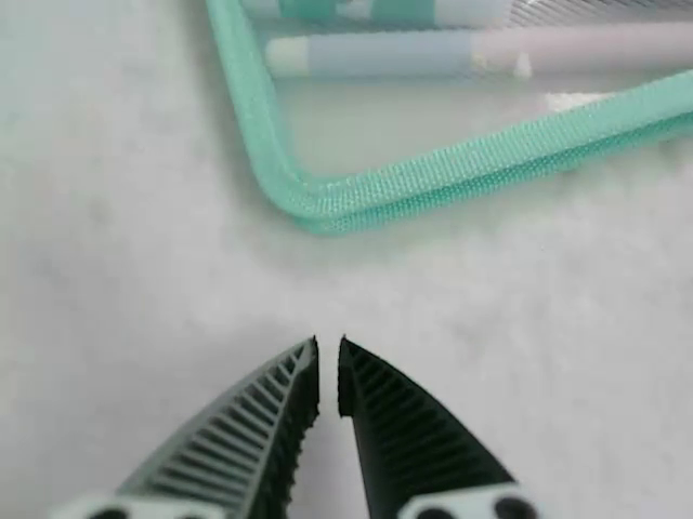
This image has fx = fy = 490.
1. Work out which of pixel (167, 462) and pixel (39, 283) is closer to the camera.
pixel (167, 462)
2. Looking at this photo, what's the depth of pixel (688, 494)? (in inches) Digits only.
6.5
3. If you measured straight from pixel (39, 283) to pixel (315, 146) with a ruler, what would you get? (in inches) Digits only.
4.7
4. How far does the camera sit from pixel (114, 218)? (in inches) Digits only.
7.5
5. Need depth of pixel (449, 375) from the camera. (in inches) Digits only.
6.9
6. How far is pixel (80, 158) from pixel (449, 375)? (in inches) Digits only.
6.6
